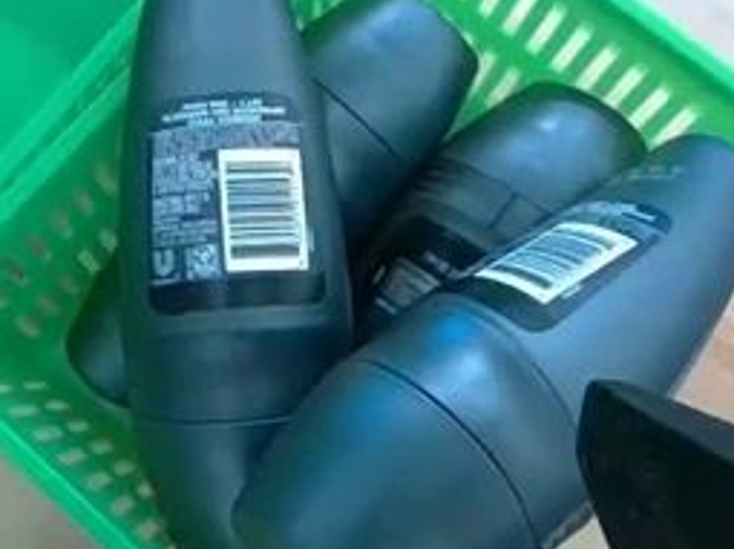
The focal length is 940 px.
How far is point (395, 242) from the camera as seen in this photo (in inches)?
7.97

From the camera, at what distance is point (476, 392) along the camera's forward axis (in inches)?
5.55

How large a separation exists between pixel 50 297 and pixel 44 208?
2.9 cm

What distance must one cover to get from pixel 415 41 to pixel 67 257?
8.8 centimetres

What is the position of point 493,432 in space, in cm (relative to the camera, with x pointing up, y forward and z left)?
(-2.3, 13.9, -1.7)

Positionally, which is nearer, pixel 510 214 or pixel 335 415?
pixel 335 415

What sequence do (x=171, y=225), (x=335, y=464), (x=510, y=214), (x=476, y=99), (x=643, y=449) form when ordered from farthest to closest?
(x=476, y=99)
(x=510, y=214)
(x=171, y=225)
(x=335, y=464)
(x=643, y=449)

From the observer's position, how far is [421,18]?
0.207 meters

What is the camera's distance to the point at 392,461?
13.7 cm

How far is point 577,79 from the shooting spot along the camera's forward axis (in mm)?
219

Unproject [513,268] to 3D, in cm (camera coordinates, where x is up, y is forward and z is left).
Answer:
(0.1, 15.9, -2.3)

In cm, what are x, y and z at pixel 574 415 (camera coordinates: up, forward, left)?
(-2.1, 14.4, -3.0)

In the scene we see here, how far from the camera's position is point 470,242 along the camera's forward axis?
19.6 centimetres

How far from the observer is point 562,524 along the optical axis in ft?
0.472

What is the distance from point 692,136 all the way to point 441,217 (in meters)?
0.049

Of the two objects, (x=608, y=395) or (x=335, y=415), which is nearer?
(x=608, y=395)

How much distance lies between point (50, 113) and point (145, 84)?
0.90 inches

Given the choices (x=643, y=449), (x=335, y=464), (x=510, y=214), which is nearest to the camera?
(x=643, y=449)

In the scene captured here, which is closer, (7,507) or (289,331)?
(289,331)

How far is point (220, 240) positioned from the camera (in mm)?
164

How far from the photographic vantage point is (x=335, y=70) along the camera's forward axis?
0.657 feet

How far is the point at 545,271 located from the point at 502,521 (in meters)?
0.041

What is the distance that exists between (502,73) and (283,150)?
0.264 ft
